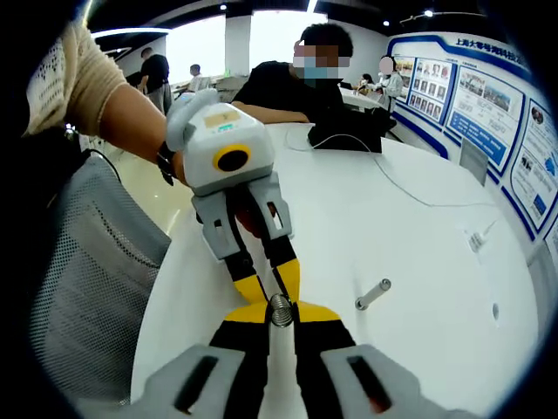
Distance from the small steel spring at [279, 309] to the bare metal pin at [373, 294]? I need it in mm. Return JSON.
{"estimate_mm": 100}
From where the camera is, is the bare metal pin at [373, 294] the more distant one compared to the small steel spring at [279, 309]? Return JSON.
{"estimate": true}
Tell me the distance from the camera to point [311, 167]. I need it in mm. Return JSON.
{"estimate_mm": 383}
Camera-to-point [366, 103] range? I need it in mm. Return JSON.
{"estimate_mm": 1579}
What's the difference between how far point [348, 79] is and how far point [366, 290] is from the camera? I need it in mm. Return JSON.
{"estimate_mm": 2929}
